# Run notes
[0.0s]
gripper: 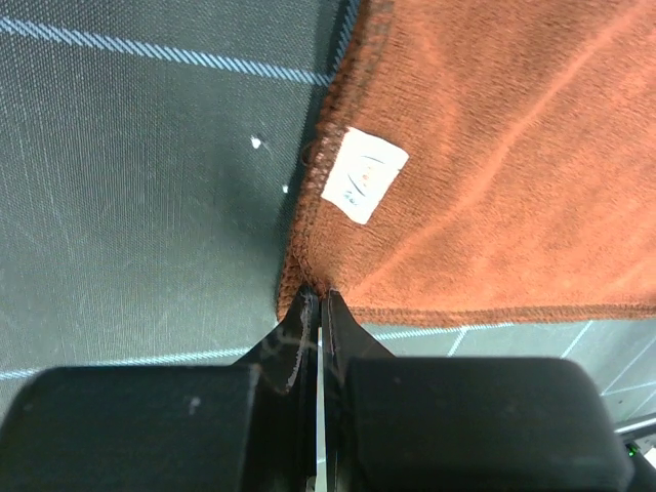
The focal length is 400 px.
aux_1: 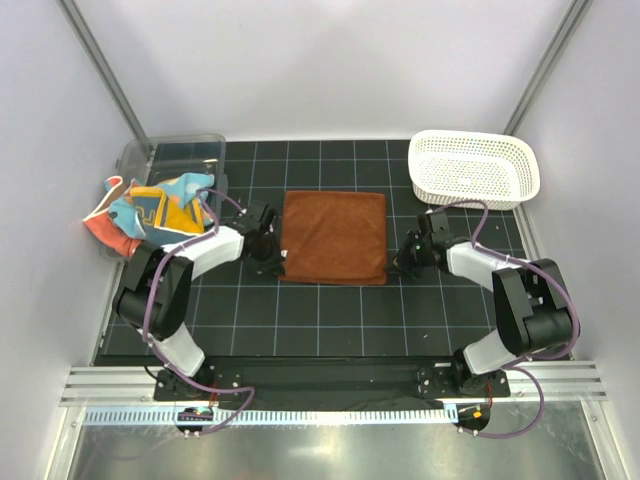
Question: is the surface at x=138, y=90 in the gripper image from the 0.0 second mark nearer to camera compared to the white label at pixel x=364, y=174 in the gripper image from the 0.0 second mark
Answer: Yep

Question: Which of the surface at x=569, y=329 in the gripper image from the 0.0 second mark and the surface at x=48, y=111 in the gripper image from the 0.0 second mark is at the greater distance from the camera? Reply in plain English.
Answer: Comparing how far the surface at x=569, y=329 in the gripper image from the 0.0 second mark and the surface at x=48, y=111 in the gripper image from the 0.0 second mark are from the camera, the farther is the surface at x=569, y=329 in the gripper image from the 0.0 second mark.

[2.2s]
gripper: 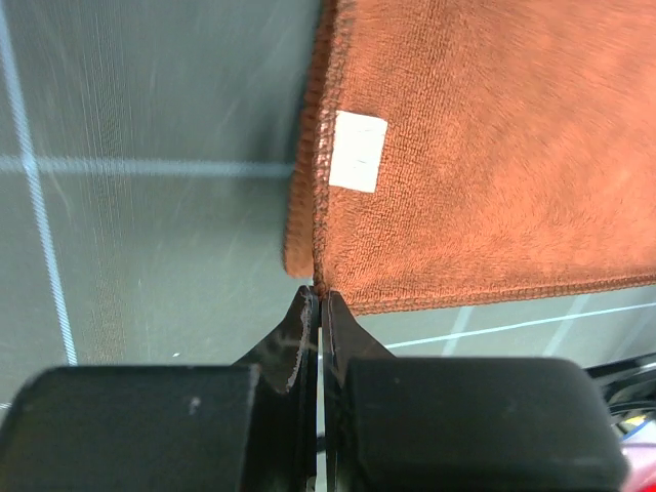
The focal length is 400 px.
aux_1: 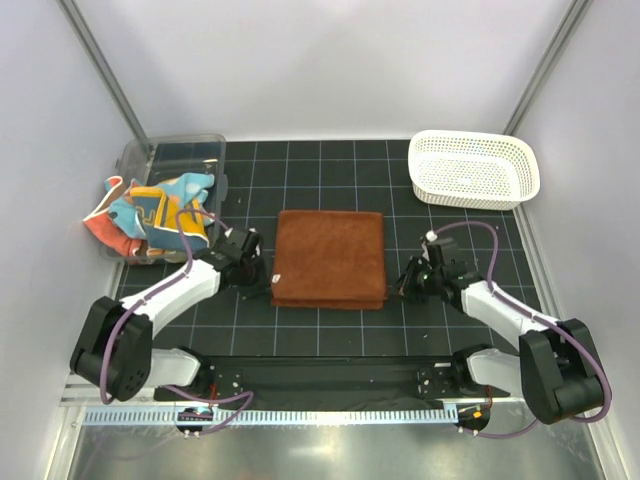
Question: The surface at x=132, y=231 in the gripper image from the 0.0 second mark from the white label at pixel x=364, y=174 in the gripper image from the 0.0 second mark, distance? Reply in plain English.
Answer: Between the surface at x=132, y=231 in the gripper image from the 0.0 second mark and the white label at pixel x=364, y=174 in the gripper image from the 0.0 second mark, the distance is 7.2 cm.

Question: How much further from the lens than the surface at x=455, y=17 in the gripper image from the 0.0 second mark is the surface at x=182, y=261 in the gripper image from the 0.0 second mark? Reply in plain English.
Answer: Compared with the surface at x=455, y=17 in the gripper image from the 0.0 second mark, the surface at x=182, y=261 in the gripper image from the 0.0 second mark is farther from the lens by 2.3 cm.

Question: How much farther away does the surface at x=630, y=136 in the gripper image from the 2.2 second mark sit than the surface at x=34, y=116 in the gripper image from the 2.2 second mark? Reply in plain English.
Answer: Seen from the camera, the surface at x=630, y=136 in the gripper image from the 2.2 second mark lies further off than the surface at x=34, y=116 in the gripper image from the 2.2 second mark by about 7.0 cm.

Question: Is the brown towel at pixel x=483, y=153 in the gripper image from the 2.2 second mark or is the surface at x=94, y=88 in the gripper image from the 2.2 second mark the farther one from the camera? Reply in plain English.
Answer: When the brown towel at pixel x=483, y=153 in the gripper image from the 2.2 second mark and the surface at x=94, y=88 in the gripper image from the 2.2 second mark are compared by camera distance, the farther is the brown towel at pixel x=483, y=153 in the gripper image from the 2.2 second mark.

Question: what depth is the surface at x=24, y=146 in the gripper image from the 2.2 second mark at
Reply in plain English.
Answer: The estimated depth of the surface at x=24, y=146 in the gripper image from the 2.2 second mark from the camera is 11.9 cm.

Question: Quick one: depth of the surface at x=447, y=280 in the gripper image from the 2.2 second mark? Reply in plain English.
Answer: From the lens, the surface at x=447, y=280 in the gripper image from the 2.2 second mark is about 17.6 cm away.

